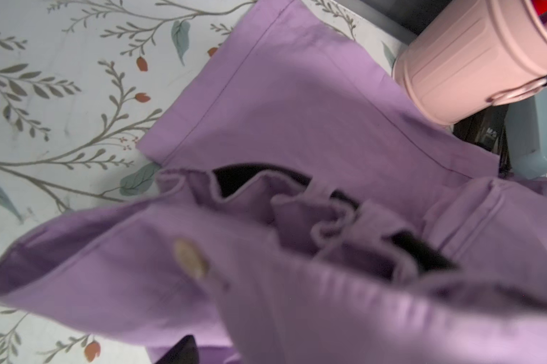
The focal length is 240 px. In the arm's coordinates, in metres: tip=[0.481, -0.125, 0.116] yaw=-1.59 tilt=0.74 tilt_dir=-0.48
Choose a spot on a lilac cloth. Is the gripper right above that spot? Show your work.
Lilac cloth: at (272, 99)
Where the gripper would land: (261, 306)
Offset right in the image ~ 0.003 m
Offset up in the image ~ 0.155 m
Image right, in the arm's axes = (cos(yaw), sin(yaw)) = (cos(-1.59), sin(-1.59)) = (-0.019, -1.000)
Image up, in the arm's axes = (-sin(yaw), cos(yaw)) = (1.000, -0.019)
Move = offset right * image right + offset up * image up = 0.003 * (-0.019, -1.000) + 0.155 * (1.000, -0.019) = (0.155, -0.006) m
Goal = tip + move = (0.481, -0.125) + (0.155, -0.006) = (0.636, -0.131) m
Distance to move = sqrt(0.155**2 + (-0.006)**2) = 0.155 m
Lined up (within 0.02 m)? 0.155 >= 0.02, so no
